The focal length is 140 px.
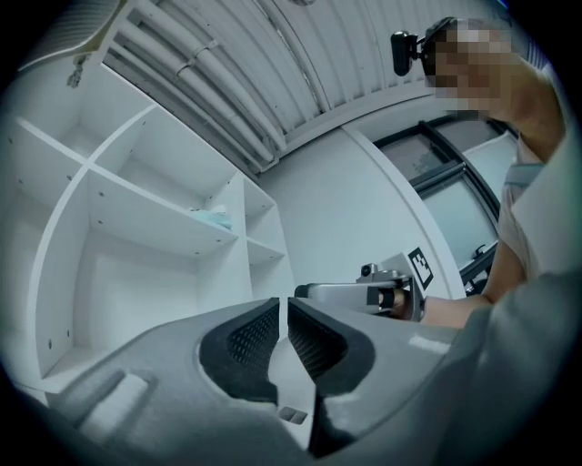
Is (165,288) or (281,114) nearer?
(165,288)

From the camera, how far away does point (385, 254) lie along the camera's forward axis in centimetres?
71.9

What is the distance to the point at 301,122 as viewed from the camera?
4.316ft

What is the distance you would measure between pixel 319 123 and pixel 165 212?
5.174 ft

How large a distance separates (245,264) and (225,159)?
1.379ft

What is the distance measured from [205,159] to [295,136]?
1166 millimetres

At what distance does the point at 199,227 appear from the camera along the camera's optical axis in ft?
1.04

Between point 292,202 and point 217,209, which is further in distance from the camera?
point 292,202

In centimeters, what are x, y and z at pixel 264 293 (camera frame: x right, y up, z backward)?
(-11.6, -30.1, -62.1)

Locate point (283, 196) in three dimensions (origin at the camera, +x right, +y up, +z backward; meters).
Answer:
(-0.046, 0.327, -1.254)

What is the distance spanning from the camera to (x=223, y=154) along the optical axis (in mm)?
1093

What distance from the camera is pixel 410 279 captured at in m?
0.13

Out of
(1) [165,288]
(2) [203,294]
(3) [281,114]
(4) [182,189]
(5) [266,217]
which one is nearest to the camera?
(1) [165,288]

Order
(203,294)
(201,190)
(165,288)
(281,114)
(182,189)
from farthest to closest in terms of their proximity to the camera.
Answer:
(281,114), (201,190), (182,189), (203,294), (165,288)

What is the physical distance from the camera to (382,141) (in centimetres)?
130.5

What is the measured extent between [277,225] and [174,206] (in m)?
0.53

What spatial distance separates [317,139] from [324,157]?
0.32 meters

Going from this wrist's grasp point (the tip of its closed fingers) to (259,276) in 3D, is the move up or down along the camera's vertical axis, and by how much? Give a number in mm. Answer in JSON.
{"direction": "down", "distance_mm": 174}

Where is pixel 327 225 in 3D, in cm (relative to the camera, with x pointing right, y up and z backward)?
(28.3, 4.2, -95.6)

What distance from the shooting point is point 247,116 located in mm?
1062

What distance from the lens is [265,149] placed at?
43.27 inches

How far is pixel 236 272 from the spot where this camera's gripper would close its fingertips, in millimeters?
312

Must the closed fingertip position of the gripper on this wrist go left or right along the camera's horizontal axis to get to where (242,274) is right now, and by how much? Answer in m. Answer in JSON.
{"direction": "left", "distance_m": 0.136}

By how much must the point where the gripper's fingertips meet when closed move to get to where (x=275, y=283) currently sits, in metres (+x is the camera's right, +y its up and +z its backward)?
(-0.069, -0.193, -0.507)

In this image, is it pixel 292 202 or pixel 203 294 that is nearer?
pixel 203 294

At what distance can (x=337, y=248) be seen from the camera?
0.87 meters

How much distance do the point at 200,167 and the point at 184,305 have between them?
0.53m
